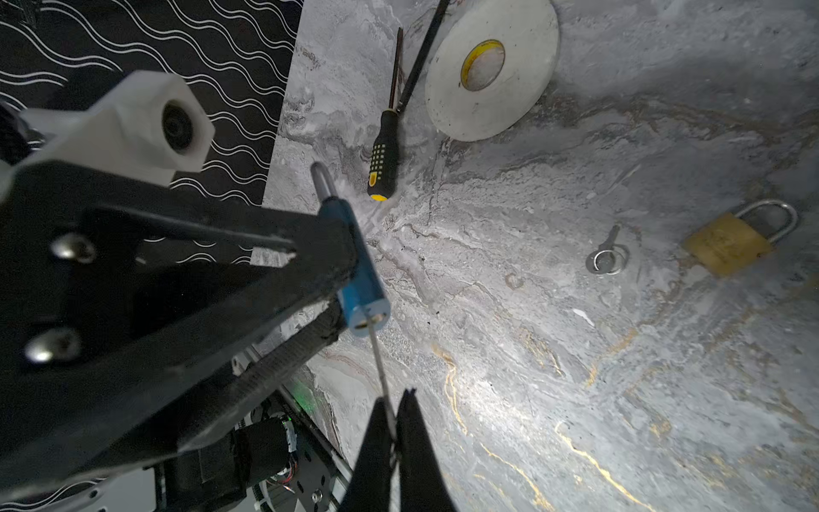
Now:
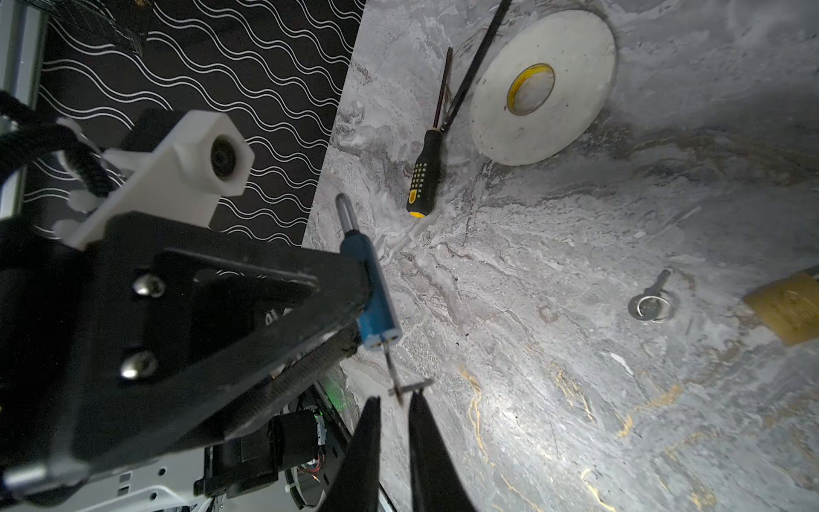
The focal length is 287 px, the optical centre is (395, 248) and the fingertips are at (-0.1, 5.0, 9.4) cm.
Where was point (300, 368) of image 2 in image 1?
[272, 361]
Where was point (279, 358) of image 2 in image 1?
[249, 334]
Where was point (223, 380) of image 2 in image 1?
[174, 361]
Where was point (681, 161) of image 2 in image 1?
[621, 125]
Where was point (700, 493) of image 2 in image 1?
[657, 423]
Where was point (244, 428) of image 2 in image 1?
[202, 436]
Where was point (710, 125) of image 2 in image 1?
[643, 90]
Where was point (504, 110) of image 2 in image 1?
[458, 87]
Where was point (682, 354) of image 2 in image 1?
[635, 300]
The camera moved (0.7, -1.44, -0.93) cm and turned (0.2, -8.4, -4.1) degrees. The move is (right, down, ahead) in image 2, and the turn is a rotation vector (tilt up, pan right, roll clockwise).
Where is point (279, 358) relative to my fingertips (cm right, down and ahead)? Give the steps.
Same point in image 1: (249, 334)
Lens distortion: small
With the camera's turn undone = (249, 334) rotated by (-0.2, 8.4, 4.1) degrees = (293, 321)
Shift in y = 321 − 358 = -37 px
Pixels from centre = 321 − 248 = 73 px
Depth = (focal length × move down − pixels from centre × move ahead) ÷ shift = (287 × (-1.44) − 73 × (-0.93)) ÷ (-37) = (-413.28 − (-67.89)) ÷ (-37) = -345.39 ÷ (-37) = 9.3 cm
Right of the camera ≈ -3.8 cm
Down from the camera ≈ 3.3 cm
Offset = (right, down, depth) − fingertips = (-3.8, 3.3, 9.3) − (-0.1, 5.0, 9.4) = (-3.7, -1.7, -0.1) cm
Between the fingers? maybe
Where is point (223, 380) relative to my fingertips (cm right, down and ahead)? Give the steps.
Same point in image 1: (174, 361)
Lens distortion: small
With the camera's turn undone = (174, 361) rotated by (-0.2, 8.4, 4.1) degrees = (228, 338)
Shift in y = 338 − 380 = -42 px
Pixels from centre = 338 − 248 = 90 px
Depth = (focal length × move down − pixels from centre × move ahead) ÷ shift = (287 × (-1.44) − 90 × (-0.93)) ÷ (-42) = (-413.28 − (-83.7)) ÷ (-42) = -329.58 ÷ (-42) = 7.8 cm
Right of the camera ≈ -4.7 cm
Down from the camera ≈ 3.4 cm
Offset = (right, down, depth) − fingertips = (-4.7, 3.4, 7.8) − (-0.1, 5.0, 9.4) = (-4.6, -1.6, -1.6) cm
Between the fingers? no
